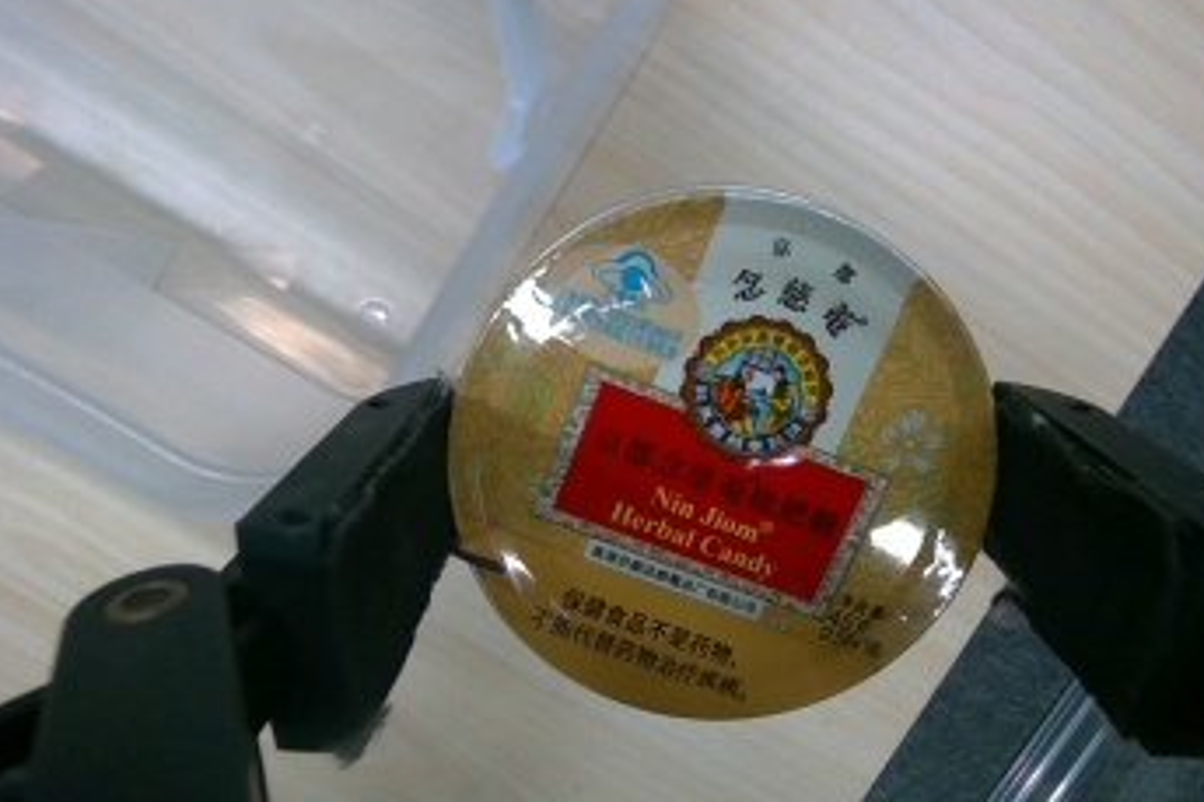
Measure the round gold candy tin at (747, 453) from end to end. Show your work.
Real size ≈ 6.4 cm
Edges: (449, 453), (992, 453)
Apparent size = 992 − 449 = 543 px
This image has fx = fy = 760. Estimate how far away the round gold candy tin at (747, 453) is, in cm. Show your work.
Depth = focal length × real size ÷ apparent size = 760 × 6.4 ÷ 543 = 9.0 cm
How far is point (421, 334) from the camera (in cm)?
24.4
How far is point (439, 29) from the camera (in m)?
0.234
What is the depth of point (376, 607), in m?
0.073
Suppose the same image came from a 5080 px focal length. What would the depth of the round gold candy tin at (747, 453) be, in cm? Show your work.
Depth = focal length × real size ÷ apparent size = 5080 × 6.4 ÷ 543 = 59.9 cm
